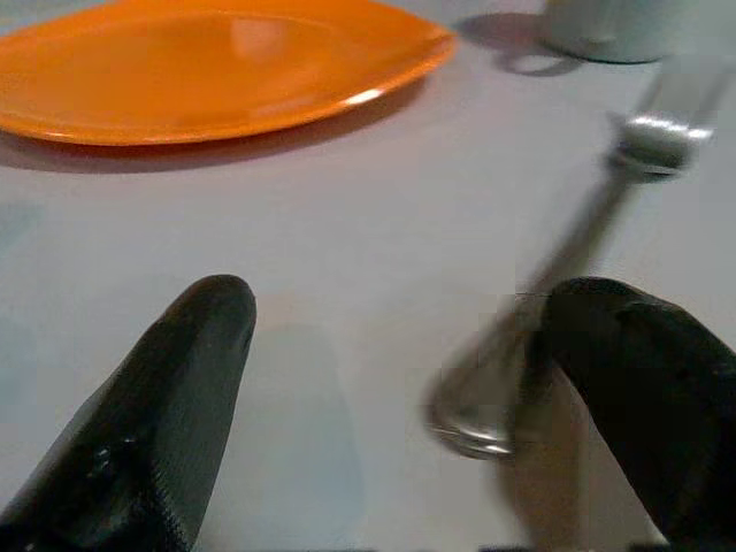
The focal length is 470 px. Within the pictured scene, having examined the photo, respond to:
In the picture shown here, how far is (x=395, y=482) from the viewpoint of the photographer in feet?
0.287

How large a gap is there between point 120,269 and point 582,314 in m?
0.116

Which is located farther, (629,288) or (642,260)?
(642,260)

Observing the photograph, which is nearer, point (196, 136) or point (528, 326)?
point (528, 326)

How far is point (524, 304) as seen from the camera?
11.6 centimetres

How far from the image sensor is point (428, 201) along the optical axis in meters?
0.147

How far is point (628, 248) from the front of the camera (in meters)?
0.129

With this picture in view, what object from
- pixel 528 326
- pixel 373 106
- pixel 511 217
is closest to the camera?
pixel 528 326

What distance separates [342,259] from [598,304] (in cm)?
6.8

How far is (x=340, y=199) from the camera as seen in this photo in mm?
150

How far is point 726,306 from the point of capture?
0.113 meters

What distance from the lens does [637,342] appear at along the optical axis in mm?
72

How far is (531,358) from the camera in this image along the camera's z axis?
0.105 meters

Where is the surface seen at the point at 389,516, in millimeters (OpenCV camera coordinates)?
(4, 44, 83)

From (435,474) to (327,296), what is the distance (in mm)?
51

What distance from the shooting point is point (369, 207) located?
0.146 meters

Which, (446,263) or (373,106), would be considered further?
(373,106)

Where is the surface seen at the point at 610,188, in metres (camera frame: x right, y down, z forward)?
(0.079, -0.027, 0.151)

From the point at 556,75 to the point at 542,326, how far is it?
0.170 meters

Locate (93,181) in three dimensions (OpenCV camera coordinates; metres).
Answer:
(-0.096, -0.032, 0.162)

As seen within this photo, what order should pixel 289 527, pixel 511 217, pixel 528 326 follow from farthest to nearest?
pixel 511 217
pixel 528 326
pixel 289 527

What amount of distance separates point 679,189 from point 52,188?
0.211 meters
